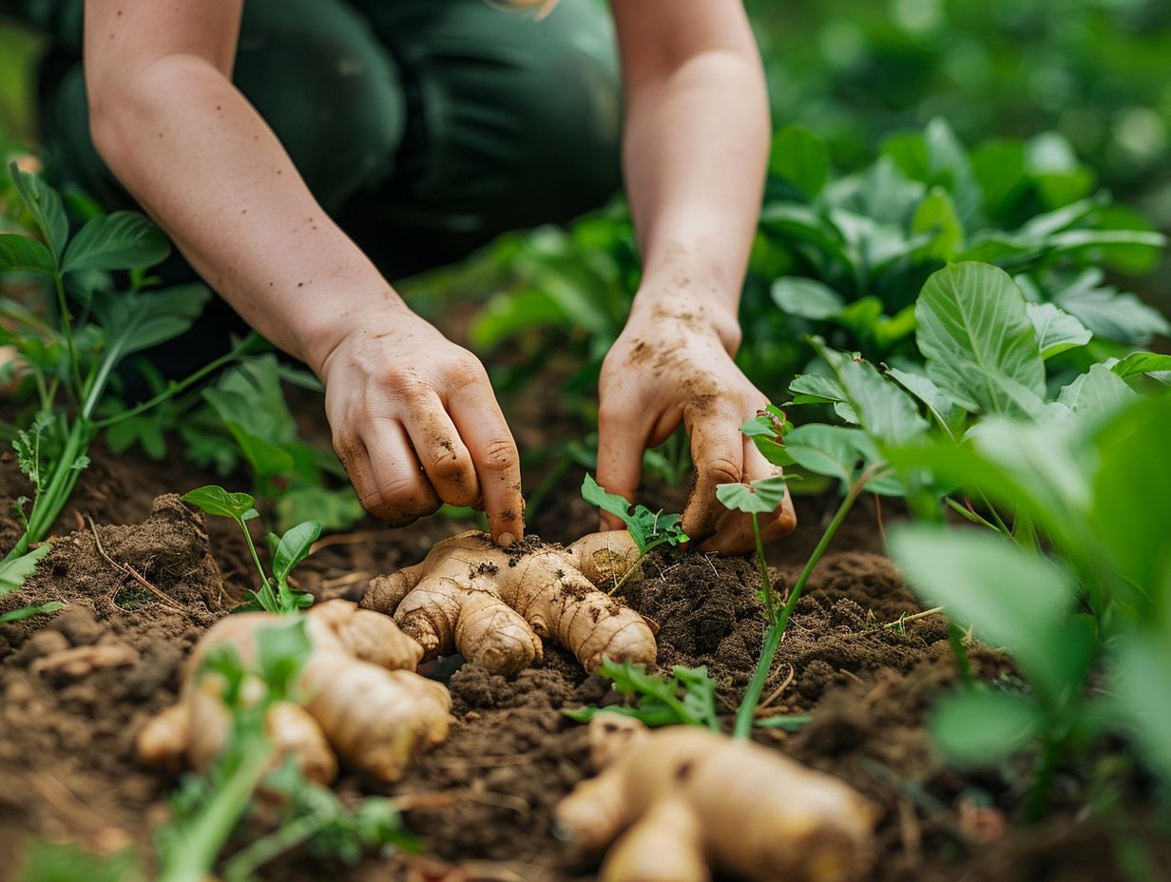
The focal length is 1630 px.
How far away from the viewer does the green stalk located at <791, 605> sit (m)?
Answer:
0.710 meters
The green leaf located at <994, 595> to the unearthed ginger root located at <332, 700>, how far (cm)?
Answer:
26.0 centimeters
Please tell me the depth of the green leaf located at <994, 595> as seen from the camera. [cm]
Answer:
57.9 centimeters
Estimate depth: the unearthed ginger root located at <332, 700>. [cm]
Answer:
64.8 centimeters
